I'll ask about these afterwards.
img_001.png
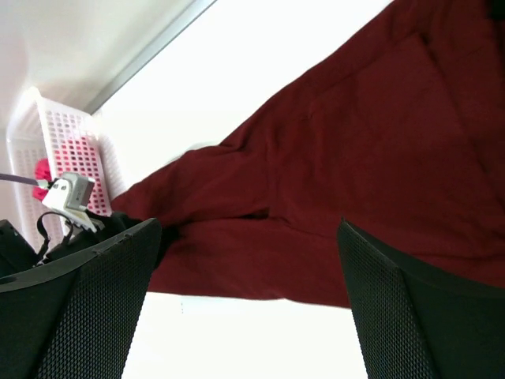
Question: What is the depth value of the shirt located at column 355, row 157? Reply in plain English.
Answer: The z-distance from the camera to the shirt located at column 355, row 157 is 29 cm.

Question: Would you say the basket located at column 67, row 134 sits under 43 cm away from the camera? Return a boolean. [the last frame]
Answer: False

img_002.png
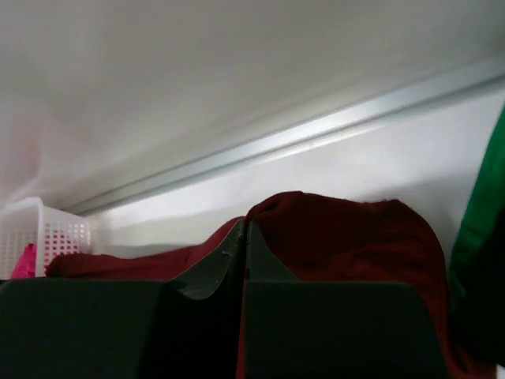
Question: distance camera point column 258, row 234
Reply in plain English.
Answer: Along the camera's viewing axis, point column 258, row 234 is 12 cm out.

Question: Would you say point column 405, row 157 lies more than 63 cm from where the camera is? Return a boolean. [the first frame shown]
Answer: False

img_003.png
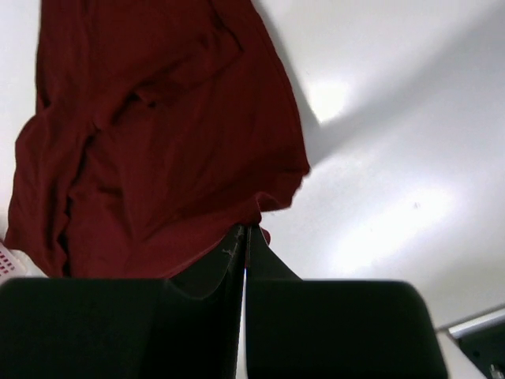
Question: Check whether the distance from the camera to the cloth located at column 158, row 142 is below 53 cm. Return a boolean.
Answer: True

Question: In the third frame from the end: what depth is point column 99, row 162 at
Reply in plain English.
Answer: The camera sees point column 99, row 162 at a depth of 61 cm.

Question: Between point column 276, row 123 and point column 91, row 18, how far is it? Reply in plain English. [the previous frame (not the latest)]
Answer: The actual distance between point column 91, row 18 and point column 276, row 123 is close to 21 cm.

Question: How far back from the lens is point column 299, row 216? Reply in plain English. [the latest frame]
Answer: From the lens, point column 299, row 216 is about 33 cm away.

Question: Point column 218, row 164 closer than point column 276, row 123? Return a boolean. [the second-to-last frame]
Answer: False

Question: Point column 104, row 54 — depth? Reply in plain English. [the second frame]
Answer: Point column 104, row 54 has a depth from the camera of 22 cm.

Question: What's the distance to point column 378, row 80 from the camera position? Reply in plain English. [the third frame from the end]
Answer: From where the picture was taken, point column 378, row 80 is about 27 cm away.

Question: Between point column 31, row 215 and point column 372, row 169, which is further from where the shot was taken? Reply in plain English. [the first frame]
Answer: Seen from the camera, of point column 372, row 169 and point column 31, row 215 the further one is point column 31, row 215.

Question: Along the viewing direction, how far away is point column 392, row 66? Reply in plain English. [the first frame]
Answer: The camera is separated from point column 392, row 66 by 26 cm.

